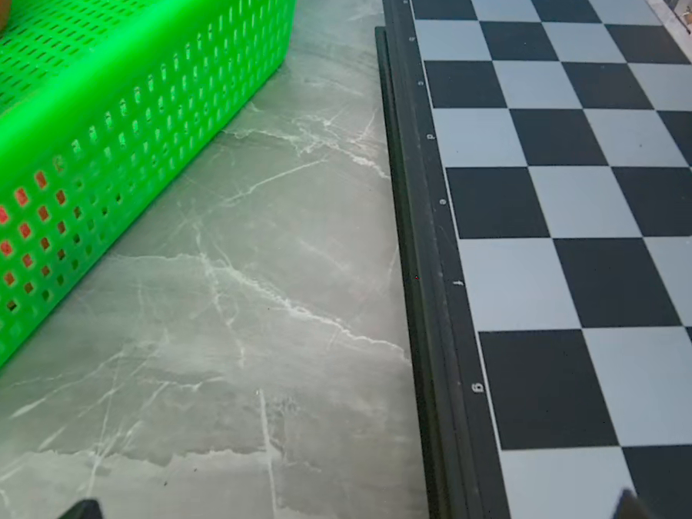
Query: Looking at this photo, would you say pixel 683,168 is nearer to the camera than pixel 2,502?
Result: no
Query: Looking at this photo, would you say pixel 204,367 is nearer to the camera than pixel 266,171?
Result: yes
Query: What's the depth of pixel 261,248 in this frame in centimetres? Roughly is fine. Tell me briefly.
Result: That's 23 centimeters.
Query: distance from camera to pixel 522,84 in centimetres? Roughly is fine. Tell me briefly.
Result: That's 25 centimeters.
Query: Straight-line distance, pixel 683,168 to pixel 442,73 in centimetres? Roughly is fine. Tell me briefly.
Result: About 11 centimeters, straight-line.
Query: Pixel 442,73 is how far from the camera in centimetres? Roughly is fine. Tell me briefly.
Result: That's 25 centimeters.
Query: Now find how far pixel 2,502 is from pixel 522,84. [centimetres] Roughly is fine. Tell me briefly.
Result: It comes to 26 centimeters.
